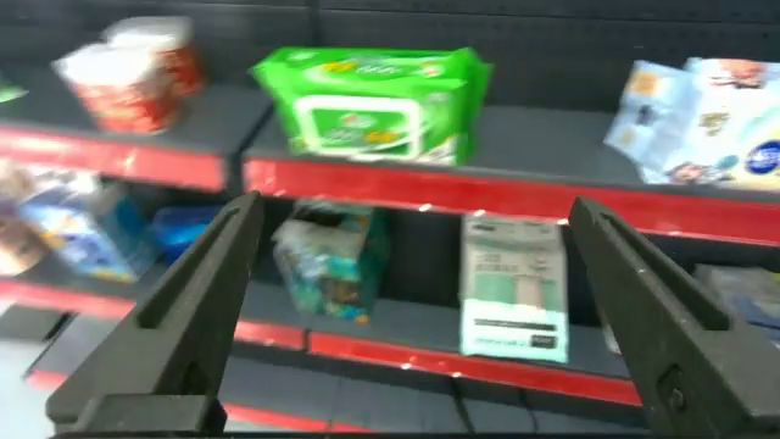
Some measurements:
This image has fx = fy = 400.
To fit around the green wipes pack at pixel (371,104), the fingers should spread 0.107 m.
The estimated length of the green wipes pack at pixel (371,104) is 0.193 m.
